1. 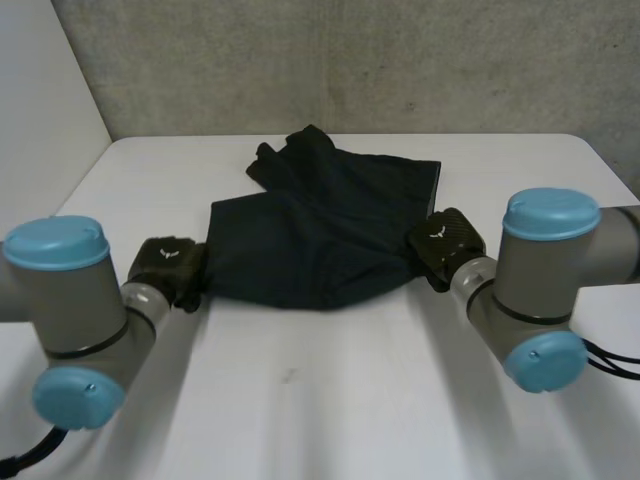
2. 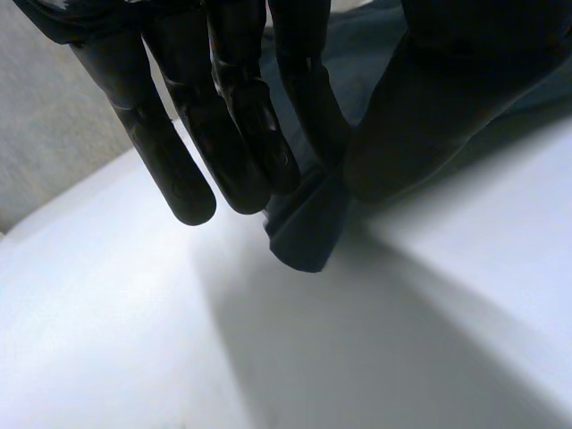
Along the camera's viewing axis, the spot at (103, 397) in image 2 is 168 mm out.
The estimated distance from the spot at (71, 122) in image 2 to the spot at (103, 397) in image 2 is 540 mm.
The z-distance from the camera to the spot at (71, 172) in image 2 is 600 mm.
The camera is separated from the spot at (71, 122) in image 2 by 571 mm.
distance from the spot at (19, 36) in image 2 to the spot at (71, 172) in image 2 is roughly 208 mm
